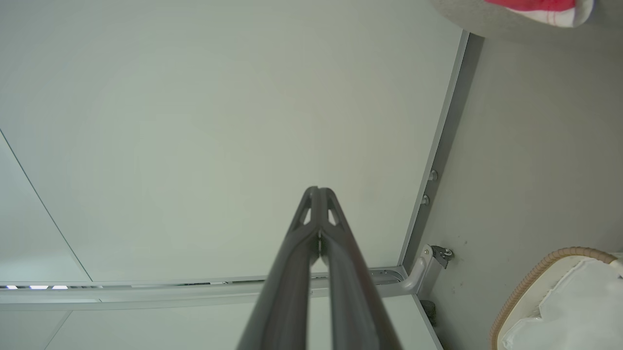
**how far away is pixel x=145, y=197 from the camera in this shot
Round it. Don't use digits.**
seventy centimetres

**Estimate the distance that separates pixel x=361, y=207 and pixel x=414, y=166. Round it. Don't use digits.**
twenty-one centimetres

**please estimate depth for pixel x=509, y=217
Round it. Don't use digits.**
fifty-four centimetres

**What distance separates pixel x=439, y=87 from the camera? Round it. Don't use digits.**
sixty-two centimetres

**From where this photo was taken, how far away is pixel x=361, y=207? Round it. Don't use digits.**
seventy-nine centimetres

